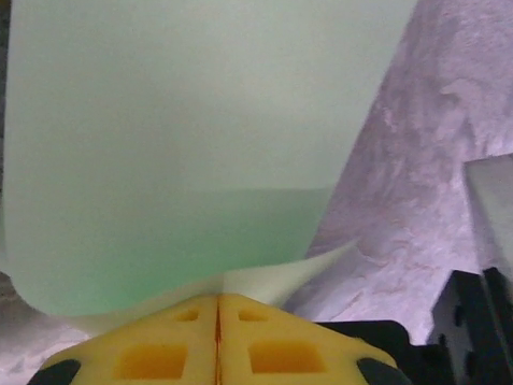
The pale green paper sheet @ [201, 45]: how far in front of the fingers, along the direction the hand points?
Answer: 0.8 centimetres.
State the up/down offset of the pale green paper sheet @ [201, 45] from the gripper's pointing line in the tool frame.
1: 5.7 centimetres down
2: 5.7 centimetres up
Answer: 2
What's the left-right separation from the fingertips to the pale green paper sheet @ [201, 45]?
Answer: 0.3 centimetres left.
